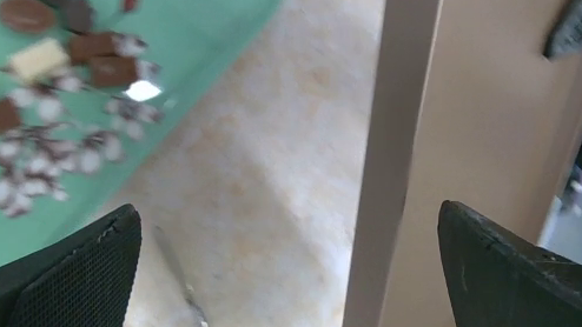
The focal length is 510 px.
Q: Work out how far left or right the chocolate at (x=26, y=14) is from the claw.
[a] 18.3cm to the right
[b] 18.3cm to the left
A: b
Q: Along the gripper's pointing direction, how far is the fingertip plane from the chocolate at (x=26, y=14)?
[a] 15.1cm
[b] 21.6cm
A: b
